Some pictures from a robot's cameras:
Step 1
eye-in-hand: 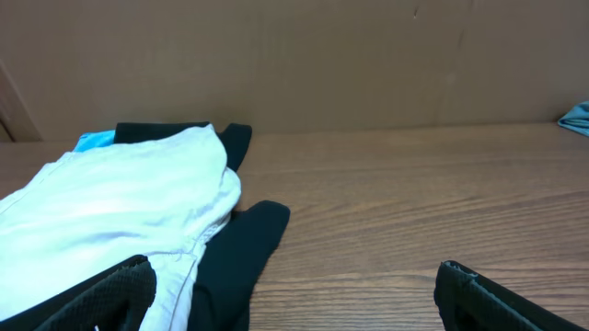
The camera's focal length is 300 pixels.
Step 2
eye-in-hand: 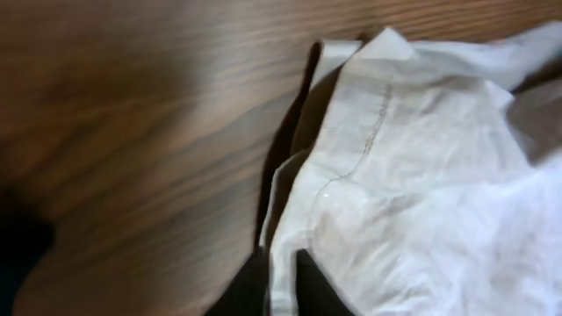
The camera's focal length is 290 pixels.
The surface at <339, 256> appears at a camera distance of 0.202 m.
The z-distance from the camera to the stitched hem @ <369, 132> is 0.184 m.
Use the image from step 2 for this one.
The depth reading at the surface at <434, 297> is 0.242 m.
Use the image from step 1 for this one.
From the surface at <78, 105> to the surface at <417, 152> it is 0.621 m.
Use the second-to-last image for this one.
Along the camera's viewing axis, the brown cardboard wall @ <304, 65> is 0.542 m out.
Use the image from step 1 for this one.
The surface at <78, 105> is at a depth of 0.546 m.
